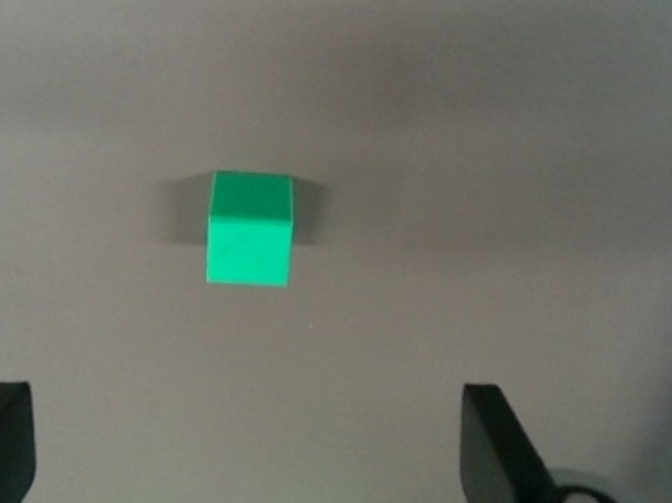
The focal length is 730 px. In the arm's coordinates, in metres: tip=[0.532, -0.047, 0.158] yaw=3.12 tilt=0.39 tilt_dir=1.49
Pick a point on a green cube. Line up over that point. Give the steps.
Green cube: pixel (248, 233)
Going straight down, the gripper lands at: (276, 133)
Offset right in the picture ≈ -0.011 m
Offset up in the picture ≈ -0.028 m
Picture right, in the arm's axes = (cos(yaw), sin(yaw)) = (cos(3.12), sin(3.12)) = (-1.000, 0.022)
Picture up, in the arm's axes = (-sin(yaw), cos(yaw)) = (-0.022, -1.000)
Move = offset right × picture right + offset up × picture up = -0.011 × (-1.000, 0.022) + (-0.028) × (-0.022, -1.000) = (0.012, 0.028) m
New position = tip + move = (0.532, -0.047) + (0.012, 0.028) = (0.544, -0.019) m
Length of the move = √(0.012² + 0.028²) = 0.030 m
Lined up before the move (within 0.02 m)? 0.030 ≥ 0.02, so no
